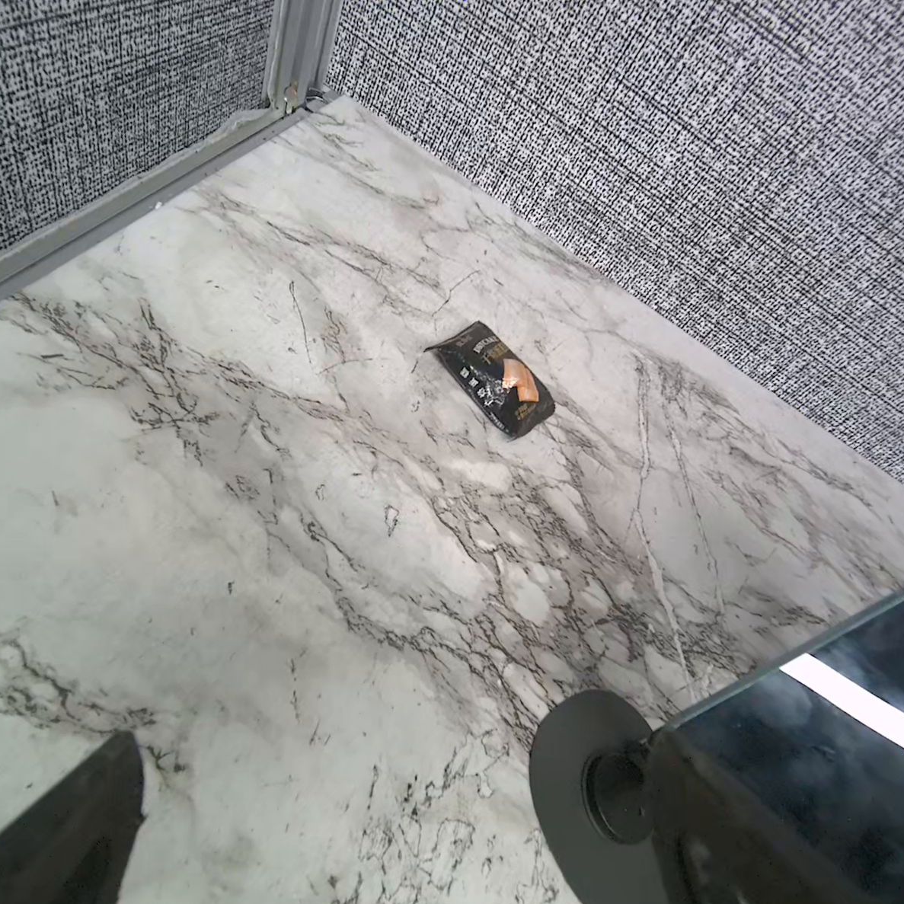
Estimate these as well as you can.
### camera image wise should i go up or down to be aiming at the dark round stand near 586,759
Down, in the image.

